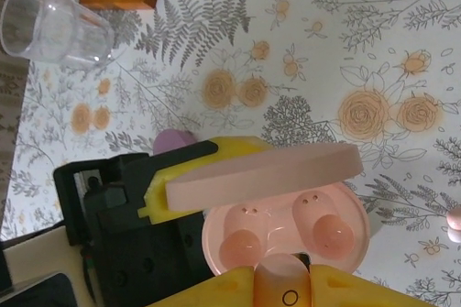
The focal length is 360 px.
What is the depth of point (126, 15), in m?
0.43
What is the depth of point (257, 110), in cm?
33.2
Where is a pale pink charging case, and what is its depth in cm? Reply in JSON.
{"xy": [281, 208], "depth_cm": 12.4}
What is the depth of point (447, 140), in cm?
25.5
